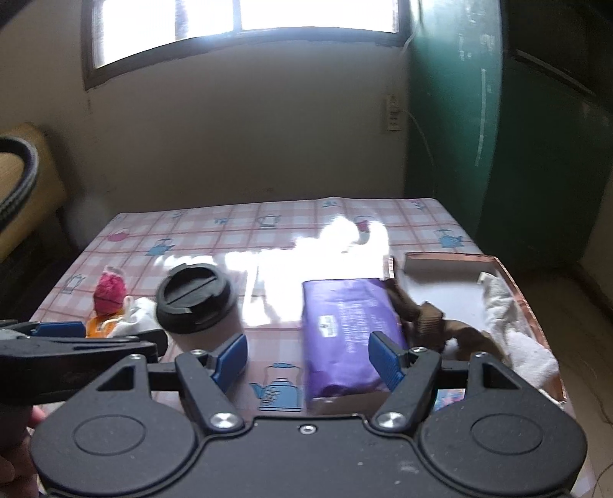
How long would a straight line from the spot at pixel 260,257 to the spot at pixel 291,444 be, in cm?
Approximately 45.5 cm.
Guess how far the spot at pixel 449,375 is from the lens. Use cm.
Depth: 8.5 cm.
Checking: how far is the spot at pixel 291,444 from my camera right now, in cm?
Somewhere near 5.0 cm.
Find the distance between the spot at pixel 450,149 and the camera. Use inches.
Looks like 32.1 in.
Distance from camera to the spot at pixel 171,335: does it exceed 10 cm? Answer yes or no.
yes
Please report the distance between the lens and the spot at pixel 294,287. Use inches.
16.9 in or so.
